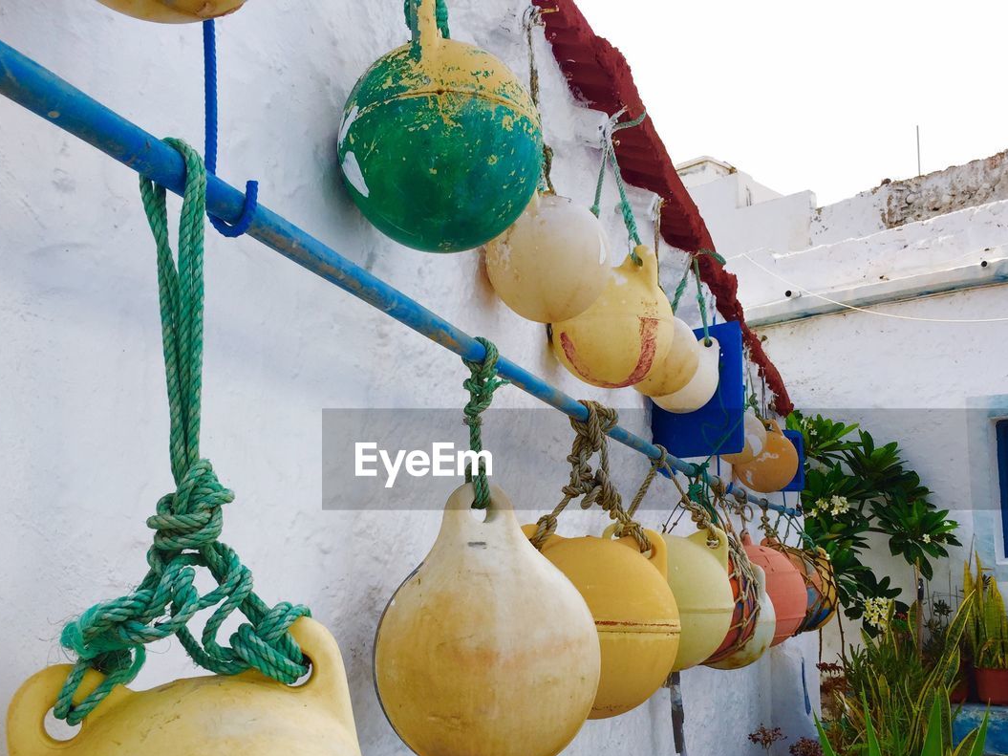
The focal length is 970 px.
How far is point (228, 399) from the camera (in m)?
1.074
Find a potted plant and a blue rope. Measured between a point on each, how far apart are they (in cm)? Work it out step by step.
Potted plant: pixel (993, 637), depth ≈ 439.8 cm
Blue rope: pixel (211, 135), depth ≈ 97.4 cm
Offset in the image plane ≈ 276.5 cm
Depth offset = 439.8 − 97.4 = 342.4 cm
Total distance = √(offset in the image plane² + depth offset²) = √(276.5² + 342.4²) = 440.1 cm
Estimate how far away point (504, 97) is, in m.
1.125
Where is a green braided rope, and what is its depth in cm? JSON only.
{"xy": [181, 510], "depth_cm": 77.9}
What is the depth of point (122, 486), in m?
0.955
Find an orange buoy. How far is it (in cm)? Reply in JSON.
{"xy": [619, 328], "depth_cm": 168.5}
